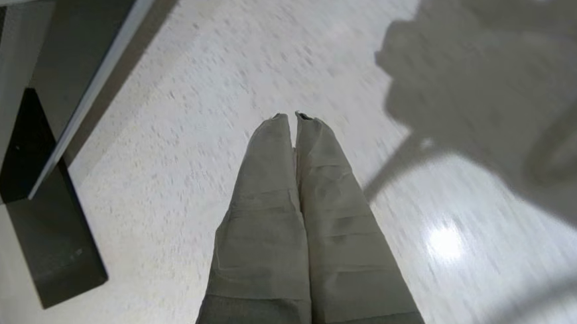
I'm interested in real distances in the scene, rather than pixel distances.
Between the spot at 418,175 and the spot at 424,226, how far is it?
roughly 2.1 cm
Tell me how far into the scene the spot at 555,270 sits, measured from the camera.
roughly 14.5 cm
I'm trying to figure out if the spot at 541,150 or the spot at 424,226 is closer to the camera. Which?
the spot at 541,150
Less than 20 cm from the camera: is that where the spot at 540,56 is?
yes
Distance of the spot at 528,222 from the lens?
roughly 14.7 cm
